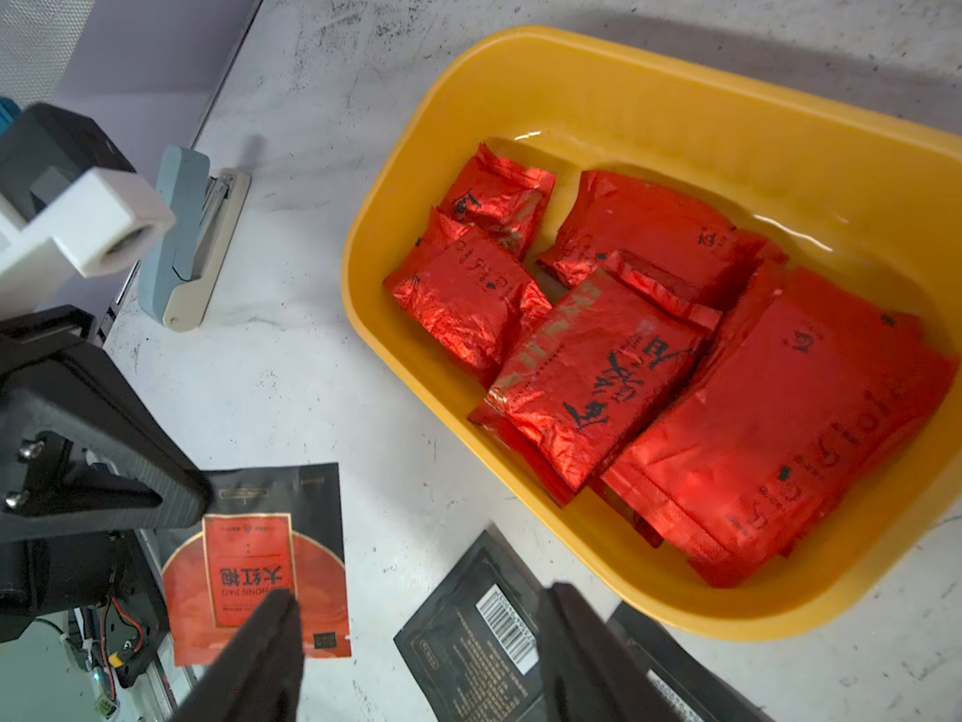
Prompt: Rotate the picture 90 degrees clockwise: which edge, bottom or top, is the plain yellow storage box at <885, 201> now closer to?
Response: bottom

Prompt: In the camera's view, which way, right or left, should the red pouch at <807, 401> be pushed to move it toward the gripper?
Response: left

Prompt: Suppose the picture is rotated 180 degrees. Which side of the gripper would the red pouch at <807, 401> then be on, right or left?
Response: left

